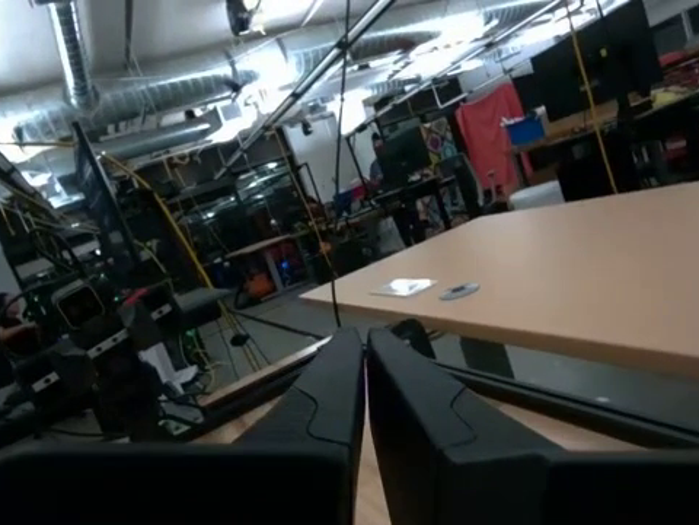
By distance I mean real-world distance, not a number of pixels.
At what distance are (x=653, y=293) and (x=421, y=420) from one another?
61.5cm

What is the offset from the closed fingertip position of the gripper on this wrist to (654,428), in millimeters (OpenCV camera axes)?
(236, 111, 274)

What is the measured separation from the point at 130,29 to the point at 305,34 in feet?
6.085

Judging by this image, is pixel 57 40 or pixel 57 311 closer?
pixel 57 311

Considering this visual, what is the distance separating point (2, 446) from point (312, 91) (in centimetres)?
515.6

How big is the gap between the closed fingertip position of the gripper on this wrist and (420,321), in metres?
0.719

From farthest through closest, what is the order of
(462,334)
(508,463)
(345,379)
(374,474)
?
(462,334) > (374,474) > (345,379) > (508,463)

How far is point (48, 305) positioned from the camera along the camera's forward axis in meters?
0.543

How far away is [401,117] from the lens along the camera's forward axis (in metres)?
5.551

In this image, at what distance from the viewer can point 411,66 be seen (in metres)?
5.727

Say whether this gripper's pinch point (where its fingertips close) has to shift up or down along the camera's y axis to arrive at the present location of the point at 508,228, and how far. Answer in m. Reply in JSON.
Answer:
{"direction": "up", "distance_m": 0.110}

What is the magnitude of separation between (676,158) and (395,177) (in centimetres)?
226.3

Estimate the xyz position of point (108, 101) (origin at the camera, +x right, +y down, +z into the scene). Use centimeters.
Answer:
(-219.9, -146.8, 415.2)

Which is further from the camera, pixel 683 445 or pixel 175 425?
pixel 175 425

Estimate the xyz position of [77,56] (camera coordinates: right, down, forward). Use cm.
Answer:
(-202.1, -153.4, 336.5)

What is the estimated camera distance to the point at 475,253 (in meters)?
1.125

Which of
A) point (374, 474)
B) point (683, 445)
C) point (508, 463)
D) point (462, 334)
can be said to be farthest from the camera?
point (462, 334)

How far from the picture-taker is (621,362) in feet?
1.585

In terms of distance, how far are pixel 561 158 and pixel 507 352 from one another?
2.707 meters

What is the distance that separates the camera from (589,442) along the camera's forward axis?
412mm

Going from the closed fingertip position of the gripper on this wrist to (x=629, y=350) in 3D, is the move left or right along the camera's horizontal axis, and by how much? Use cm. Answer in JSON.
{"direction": "right", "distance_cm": 26.9}

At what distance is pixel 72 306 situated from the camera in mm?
535

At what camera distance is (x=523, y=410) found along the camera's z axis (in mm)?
500

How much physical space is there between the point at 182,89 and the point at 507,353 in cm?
466.7

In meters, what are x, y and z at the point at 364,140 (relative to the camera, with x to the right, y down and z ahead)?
(0.170, -1.423, 5.574)

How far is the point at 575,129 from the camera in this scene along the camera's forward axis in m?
2.721

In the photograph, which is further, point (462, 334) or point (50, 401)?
point (462, 334)
